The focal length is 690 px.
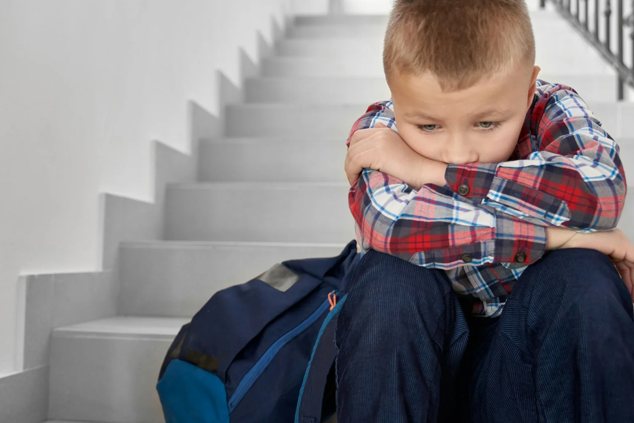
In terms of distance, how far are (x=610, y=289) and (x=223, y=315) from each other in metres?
0.55

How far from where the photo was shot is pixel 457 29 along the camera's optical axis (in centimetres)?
73

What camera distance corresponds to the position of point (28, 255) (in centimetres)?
118

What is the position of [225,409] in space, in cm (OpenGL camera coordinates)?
(-13, -27, -95)

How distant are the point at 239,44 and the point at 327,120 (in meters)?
0.67

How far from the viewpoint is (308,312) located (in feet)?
3.40

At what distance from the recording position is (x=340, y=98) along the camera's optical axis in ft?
8.12

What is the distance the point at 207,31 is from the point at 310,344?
4.96 feet

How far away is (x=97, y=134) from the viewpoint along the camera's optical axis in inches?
56.5

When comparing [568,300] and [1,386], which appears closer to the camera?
[568,300]

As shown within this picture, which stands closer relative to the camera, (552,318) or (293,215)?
(552,318)

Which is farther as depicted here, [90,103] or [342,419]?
[90,103]

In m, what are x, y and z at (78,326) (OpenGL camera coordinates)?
(-0.45, -0.22, -1.28)

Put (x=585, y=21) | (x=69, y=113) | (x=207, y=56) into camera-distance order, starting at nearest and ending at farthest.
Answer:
(x=69, y=113) < (x=207, y=56) < (x=585, y=21)

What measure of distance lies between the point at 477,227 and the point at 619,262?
190 millimetres

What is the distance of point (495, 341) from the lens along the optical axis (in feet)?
2.57

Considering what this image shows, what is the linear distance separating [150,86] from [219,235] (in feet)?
1.38

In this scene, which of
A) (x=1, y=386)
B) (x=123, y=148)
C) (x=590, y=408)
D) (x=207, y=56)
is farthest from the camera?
(x=207, y=56)

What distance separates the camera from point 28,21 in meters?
1.17

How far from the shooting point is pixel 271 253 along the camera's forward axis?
1427mm

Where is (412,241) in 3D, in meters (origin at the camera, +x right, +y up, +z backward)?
(0.10, -0.03, -0.75)

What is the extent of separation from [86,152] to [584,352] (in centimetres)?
106

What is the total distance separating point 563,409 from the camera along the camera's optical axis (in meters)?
0.69
